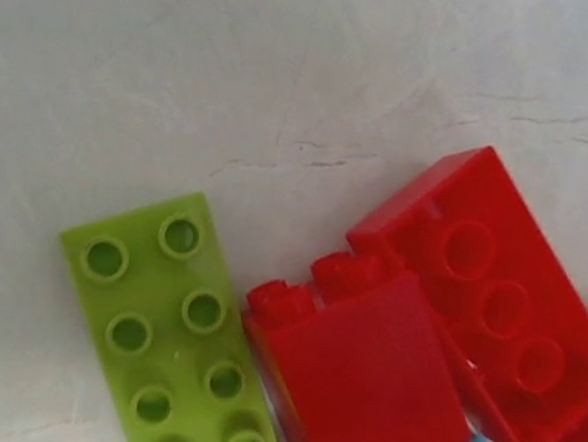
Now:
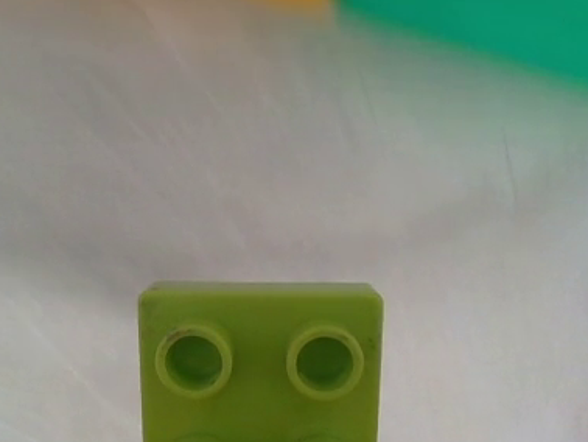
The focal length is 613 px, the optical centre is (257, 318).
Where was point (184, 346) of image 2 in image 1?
moved
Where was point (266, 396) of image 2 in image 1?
moved
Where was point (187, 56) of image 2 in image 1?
out of view
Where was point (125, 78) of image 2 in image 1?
out of view
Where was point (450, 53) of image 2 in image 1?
out of view
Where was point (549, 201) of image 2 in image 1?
out of view
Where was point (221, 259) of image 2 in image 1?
out of view
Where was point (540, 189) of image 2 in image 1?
out of view
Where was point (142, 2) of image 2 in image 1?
out of view
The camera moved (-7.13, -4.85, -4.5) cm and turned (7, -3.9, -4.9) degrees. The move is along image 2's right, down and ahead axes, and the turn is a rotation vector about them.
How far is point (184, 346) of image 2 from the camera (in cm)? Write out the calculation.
Same point in image 1: it moved, so can't triangulate
Estimated depth ≈ 7.6 cm
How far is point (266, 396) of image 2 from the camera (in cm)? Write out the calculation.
Same point in image 1: it moved, so can't triangulate
Estimated depth ≈ 7.7 cm
